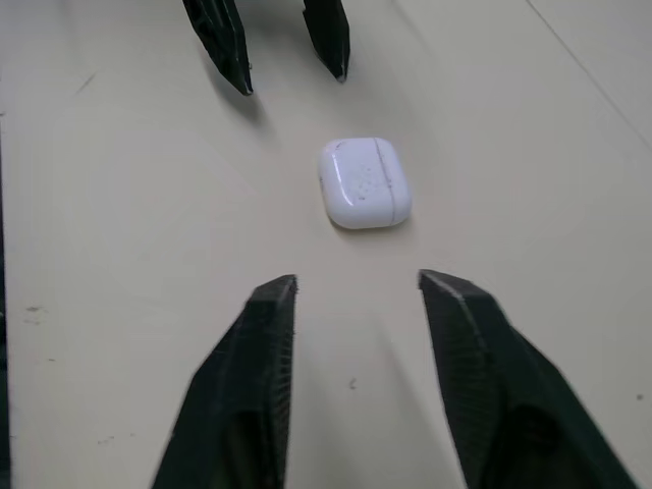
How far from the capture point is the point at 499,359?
63mm

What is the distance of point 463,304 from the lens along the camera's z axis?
7.4cm

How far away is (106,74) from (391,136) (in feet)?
0.541

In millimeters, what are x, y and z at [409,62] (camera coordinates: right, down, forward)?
(55, -125, 269)

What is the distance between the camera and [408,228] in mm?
206

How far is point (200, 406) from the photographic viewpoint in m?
0.061

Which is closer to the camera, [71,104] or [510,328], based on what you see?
[510,328]

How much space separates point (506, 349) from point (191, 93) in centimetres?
21.9

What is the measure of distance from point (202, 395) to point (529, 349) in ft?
0.174

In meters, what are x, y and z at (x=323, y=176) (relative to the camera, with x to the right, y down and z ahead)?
(-0.002, -0.035, 0.203)

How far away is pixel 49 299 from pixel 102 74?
13.1 cm

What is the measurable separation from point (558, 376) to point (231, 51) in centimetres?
20.2

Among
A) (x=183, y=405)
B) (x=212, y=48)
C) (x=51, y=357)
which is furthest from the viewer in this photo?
(x=212, y=48)

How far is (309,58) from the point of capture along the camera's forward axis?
255 mm

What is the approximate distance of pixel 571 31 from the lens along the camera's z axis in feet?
1.074

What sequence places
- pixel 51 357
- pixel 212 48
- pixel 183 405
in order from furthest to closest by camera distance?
pixel 212 48 > pixel 51 357 > pixel 183 405

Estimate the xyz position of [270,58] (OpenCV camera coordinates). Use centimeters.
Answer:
(-3.6, -11.7, 24.8)

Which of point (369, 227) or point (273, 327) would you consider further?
point (369, 227)

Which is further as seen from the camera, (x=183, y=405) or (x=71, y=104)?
(x=71, y=104)

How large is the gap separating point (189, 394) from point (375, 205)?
144mm

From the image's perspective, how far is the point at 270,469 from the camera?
66mm

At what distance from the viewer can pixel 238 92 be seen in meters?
0.233

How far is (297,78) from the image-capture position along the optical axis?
0.805ft
